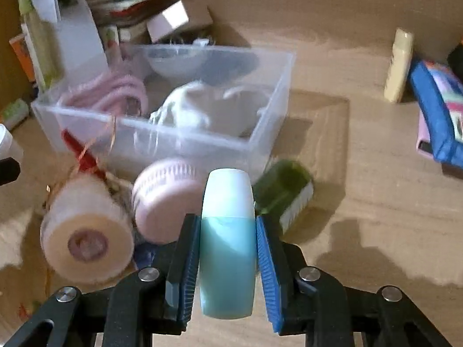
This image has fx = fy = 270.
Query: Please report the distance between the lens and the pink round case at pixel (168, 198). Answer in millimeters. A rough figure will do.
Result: 163 millimetres.
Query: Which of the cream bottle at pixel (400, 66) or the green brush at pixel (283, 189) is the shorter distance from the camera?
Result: The green brush.
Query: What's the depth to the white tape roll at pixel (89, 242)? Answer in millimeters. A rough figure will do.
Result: 158 millimetres.
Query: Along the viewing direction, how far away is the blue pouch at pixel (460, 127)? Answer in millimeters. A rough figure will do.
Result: 184 millimetres.
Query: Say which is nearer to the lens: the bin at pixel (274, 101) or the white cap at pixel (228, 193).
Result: The white cap.
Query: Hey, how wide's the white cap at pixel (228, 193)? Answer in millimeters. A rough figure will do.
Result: 22 millimetres.
